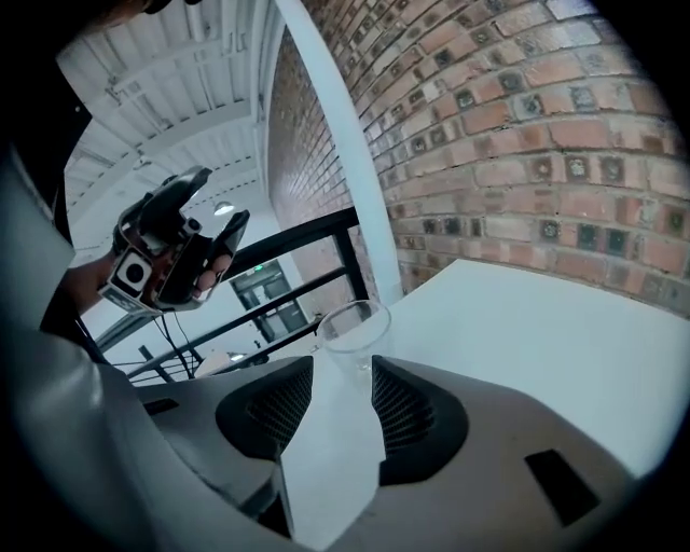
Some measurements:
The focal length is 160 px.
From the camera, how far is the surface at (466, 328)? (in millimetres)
223 millimetres or so.
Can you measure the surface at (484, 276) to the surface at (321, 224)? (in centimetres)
It comes to 56.0 centimetres.
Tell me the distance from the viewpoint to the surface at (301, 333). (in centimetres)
Somewhere near 68.3 centimetres.
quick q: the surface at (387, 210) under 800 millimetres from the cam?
yes
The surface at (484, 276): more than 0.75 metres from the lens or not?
no
